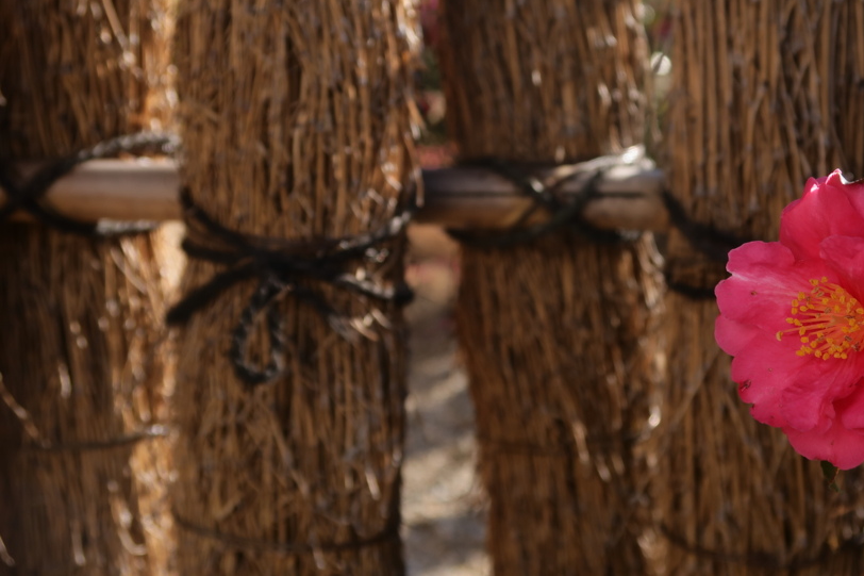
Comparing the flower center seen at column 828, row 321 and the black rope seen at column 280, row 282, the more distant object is the black rope.
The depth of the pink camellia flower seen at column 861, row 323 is 52.3 centimeters.
